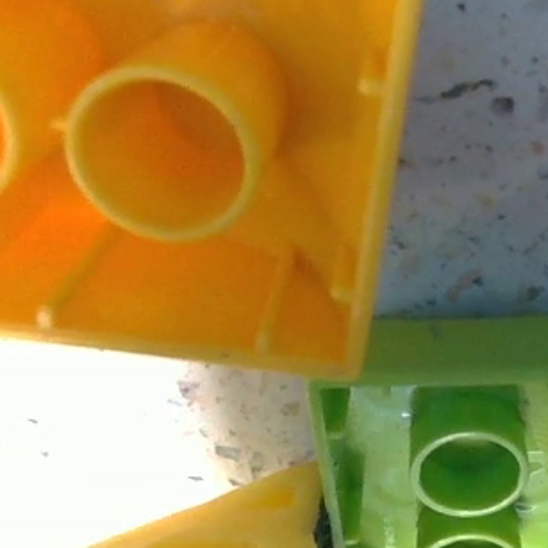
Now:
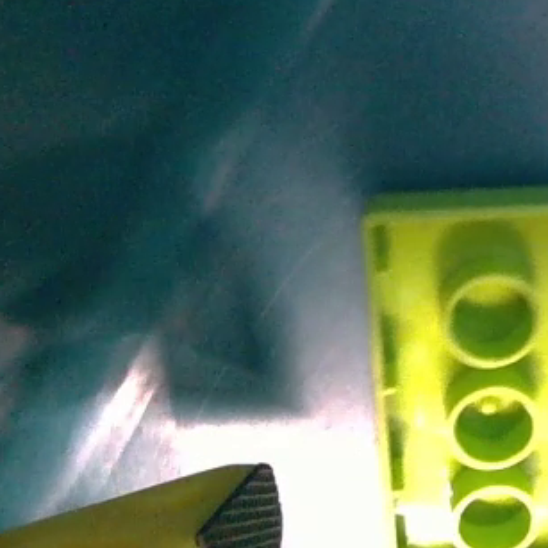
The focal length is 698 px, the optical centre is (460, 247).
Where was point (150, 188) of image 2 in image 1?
out of view
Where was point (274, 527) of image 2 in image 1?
on the gripper
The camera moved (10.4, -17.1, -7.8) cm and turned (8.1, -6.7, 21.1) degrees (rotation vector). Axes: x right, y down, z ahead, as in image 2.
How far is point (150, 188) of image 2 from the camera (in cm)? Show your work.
In image 1: out of view, so can't triangulate
Estimated depth ≈ 9.1 cm
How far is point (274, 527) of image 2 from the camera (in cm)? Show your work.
In image 1: it moves with the camera, so can't triangulate
Estimated depth ≈ 9.6 cm
